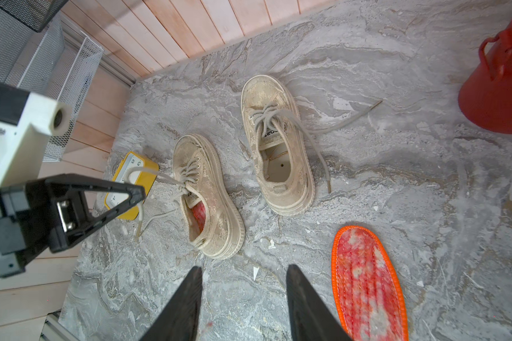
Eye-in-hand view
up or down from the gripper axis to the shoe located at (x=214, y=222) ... down
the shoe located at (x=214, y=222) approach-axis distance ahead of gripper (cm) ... 16.8
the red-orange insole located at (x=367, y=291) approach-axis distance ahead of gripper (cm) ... 8.6
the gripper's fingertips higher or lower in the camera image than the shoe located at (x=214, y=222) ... lower
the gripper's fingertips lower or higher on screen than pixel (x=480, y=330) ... higher
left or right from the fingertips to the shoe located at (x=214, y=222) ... left
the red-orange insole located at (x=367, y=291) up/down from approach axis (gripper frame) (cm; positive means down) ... 14.5
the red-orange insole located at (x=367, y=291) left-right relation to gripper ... right
